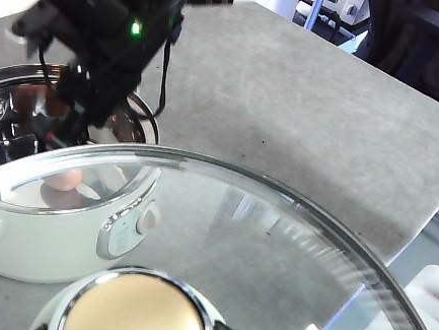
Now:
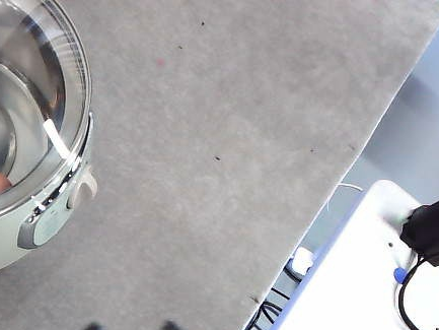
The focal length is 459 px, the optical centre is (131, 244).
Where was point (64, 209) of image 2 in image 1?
[134, 229]
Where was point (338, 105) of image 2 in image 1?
[385, 203]
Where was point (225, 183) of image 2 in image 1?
[276, 249]
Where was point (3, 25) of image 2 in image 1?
[109, 118]
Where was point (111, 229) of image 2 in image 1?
[172, 271]
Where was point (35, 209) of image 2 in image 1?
[110, 218]
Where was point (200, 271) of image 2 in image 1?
[248, 313]
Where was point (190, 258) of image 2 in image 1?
[239, 301]
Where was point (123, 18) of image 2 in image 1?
[199, 135]
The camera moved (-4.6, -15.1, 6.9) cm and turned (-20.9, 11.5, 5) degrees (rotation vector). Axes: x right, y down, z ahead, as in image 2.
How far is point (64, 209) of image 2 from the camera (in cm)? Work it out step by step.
In image 1: (134, 229)
Lens distortion: small
Without the rotation = (134, 229) rotated by (20.9, -11.5, -5) degrees = (27, 53)
Disparity in y = 53 - 209 = -156 px
Pixels from centre = 53 - 244 = -191 px
Depth = (focal length * move down - pixels from centre * move ahead) / disparity = (459 * (-15.1) - (-191) * 6.9) / (-156) = (-6930.9 - (-1317.9)) / (-156) = -5613 / (-156) = 36.0 cm
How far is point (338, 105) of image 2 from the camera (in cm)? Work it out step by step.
In image 1: (385, 203)
Lens distortion: small
Without the rotation = (385, 203) rotated by (20.9, -11.5, -5) degrees = (283, 12)
Disparity in y = 12 - 105 = -93 px
Pixels from centre = 12 - 244 = -232 px
Depth = (focal length * move down - pixels from centre * move ahead) / disparity = (459 * (-15.1) - (-232) * 6.9) / (-93) = (-6930.9 - (-1600.8)) / (-93) = -5330.1 / (-93) = 57.3 cm
